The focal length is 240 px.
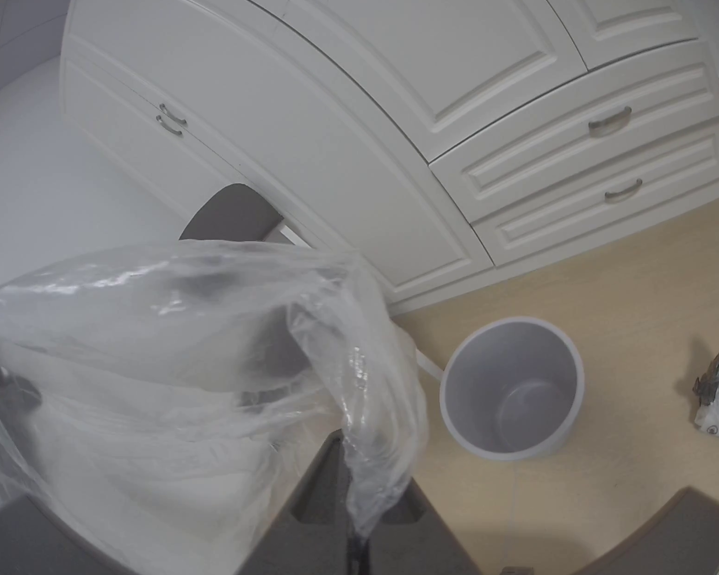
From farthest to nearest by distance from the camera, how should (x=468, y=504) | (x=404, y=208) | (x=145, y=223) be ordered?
(x=145, y=223) → (x=404, y=208) → (x=468, y=504)

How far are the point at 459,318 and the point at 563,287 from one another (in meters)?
0.329

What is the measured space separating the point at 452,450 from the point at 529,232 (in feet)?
1.943

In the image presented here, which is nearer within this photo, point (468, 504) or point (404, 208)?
point (468, 504)

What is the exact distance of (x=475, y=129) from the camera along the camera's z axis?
416mm

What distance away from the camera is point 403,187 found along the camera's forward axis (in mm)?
565

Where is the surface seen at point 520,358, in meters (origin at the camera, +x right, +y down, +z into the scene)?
(0.322, 0.135, 0.412)

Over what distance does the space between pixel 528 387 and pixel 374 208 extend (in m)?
0.581

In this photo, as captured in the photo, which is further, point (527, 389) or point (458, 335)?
point (458, 335)

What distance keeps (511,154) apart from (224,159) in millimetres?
732

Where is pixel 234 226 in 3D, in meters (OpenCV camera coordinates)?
(-0.356, -0.178, 0.632)

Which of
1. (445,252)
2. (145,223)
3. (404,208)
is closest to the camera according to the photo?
(404,208)

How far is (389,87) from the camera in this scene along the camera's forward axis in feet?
1.310

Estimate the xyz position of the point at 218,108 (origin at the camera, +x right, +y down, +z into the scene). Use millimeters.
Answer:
(-353, -467, 478)

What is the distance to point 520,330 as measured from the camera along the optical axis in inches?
14.40

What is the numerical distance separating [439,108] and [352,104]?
0.581 feet

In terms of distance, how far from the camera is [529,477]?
0.335m

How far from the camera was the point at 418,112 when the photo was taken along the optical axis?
0.425 metres

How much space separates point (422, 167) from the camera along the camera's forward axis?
20.28 inches

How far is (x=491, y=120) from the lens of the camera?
0.391 m

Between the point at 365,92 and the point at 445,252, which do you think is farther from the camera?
the point at 445,252

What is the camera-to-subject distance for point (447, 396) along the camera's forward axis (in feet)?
1.237

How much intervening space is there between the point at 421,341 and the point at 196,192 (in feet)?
3.108
